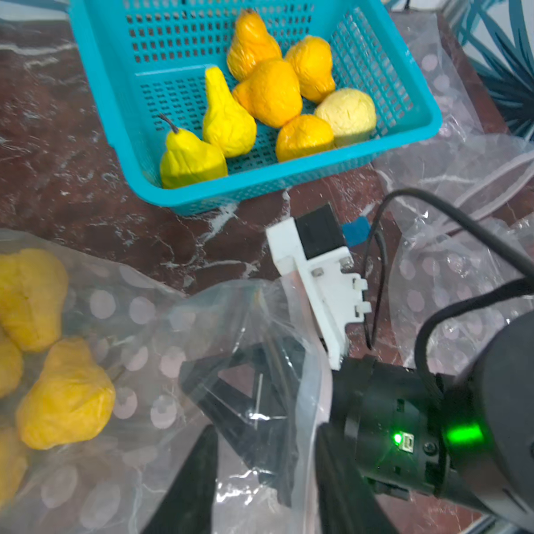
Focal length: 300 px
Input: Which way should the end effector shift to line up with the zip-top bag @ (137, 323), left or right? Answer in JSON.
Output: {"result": "left"}
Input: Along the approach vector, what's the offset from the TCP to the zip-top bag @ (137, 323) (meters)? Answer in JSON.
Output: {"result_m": 0.188}
